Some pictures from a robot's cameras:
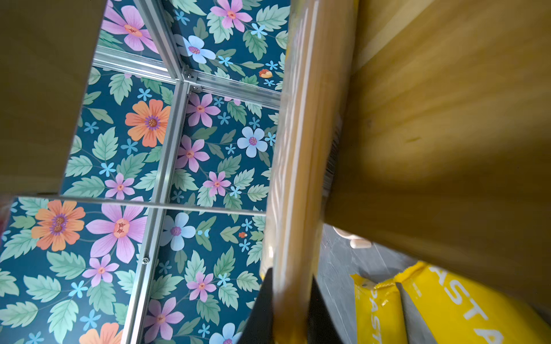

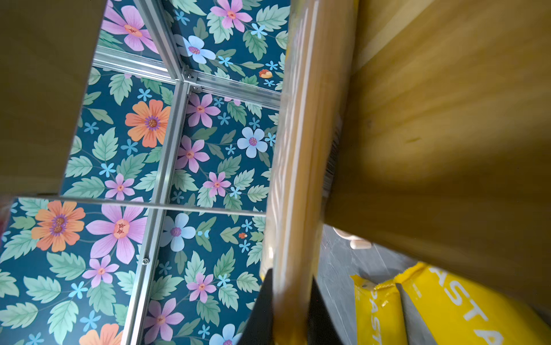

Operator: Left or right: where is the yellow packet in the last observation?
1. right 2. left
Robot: 1
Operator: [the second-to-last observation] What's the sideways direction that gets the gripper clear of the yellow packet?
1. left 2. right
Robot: 1
